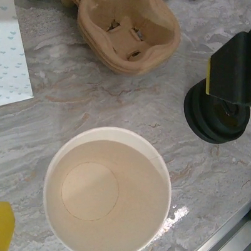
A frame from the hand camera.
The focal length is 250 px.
[request] Left or right: which way must the jaws travel to line up with the pulp carrier at x=117, y=22? Answer in a sentence.
[reply] The pulp carrier at x=117, y=22 is positioned to the gripper's left.
[request] Work out how far left or right the uncapped paper cup at x=107, y=191 is from the claw. Roughly is fine. Answer in a sentence.
[reply] The side offset from the fingertips to the uncapped paper cup at x=107, y=191 works out to 3 cm left.
[request] Along the gripper's forward direction, how far do the fingertips have left to the pulp carrier at x=117, y=22? Roughly is fine. Answer in a sentence.
[reply] Along the tool axis, the pulp carrier at x=117, y=22 sits beyond the tool tip by 27 cm.
[request] In the approach direction, what's the distance between the fingertips and the uncapped paper cup at x=107, y=191? Roughly is fine. Answer in a sentence.
[reply] Along the gripper's pointing direction, the uncapped paper cup at x=107, y=191 lies ahead of the fingertips by 14 cm.
[request] For pointing straight at the pulp carrier at x=117, y=22, is the needed shift up or down in the camera frame? Answer in a sentence.
[reply] The gripper, to aim squarely at the pulp carrier at x=117, y=22, must move in the image up.
